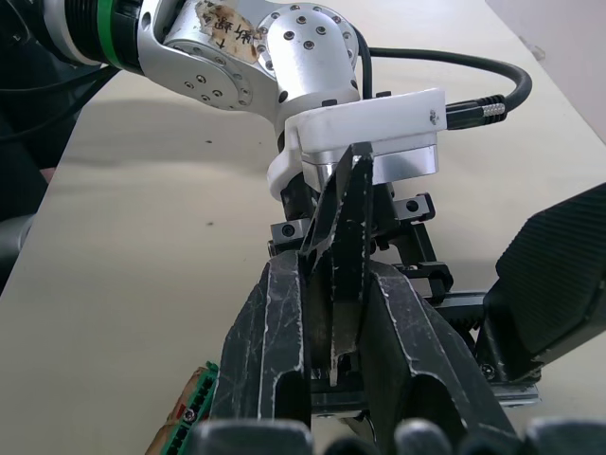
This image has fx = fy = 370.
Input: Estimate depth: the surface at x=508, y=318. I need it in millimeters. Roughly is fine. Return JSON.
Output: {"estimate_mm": 108}
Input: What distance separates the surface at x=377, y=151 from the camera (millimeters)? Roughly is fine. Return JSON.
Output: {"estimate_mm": 114}
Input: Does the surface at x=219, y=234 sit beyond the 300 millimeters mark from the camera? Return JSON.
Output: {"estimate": false}
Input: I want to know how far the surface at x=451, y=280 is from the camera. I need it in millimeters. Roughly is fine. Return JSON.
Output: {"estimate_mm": 131}
